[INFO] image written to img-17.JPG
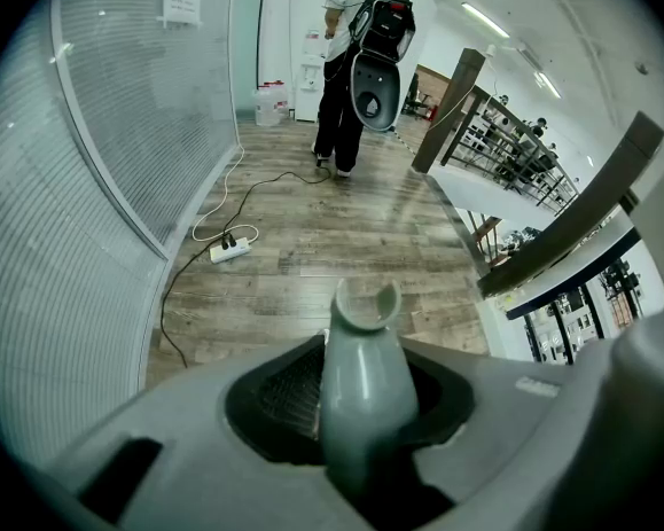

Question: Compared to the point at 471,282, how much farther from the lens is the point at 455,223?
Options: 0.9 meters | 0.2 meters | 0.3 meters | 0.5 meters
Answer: 0.3 meters

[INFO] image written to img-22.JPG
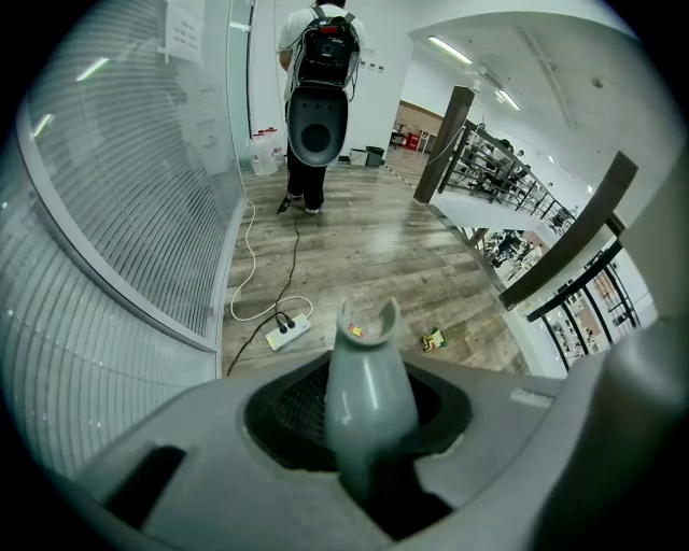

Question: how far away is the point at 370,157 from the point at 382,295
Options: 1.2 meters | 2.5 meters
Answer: 2.5 meters

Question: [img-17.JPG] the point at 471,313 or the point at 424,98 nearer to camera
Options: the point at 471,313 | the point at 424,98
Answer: the point at 471,313

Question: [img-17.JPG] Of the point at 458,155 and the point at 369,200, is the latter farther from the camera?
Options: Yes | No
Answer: No

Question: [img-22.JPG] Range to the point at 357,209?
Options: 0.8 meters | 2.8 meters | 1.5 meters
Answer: 1.5 meters

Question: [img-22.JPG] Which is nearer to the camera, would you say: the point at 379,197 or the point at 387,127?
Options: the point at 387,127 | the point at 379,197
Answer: the point at 379,197

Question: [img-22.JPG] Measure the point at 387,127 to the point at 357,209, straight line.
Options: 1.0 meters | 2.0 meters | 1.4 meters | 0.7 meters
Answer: 2.0 meters

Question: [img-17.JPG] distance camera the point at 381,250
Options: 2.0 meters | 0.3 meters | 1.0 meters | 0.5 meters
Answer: 1.0 meters

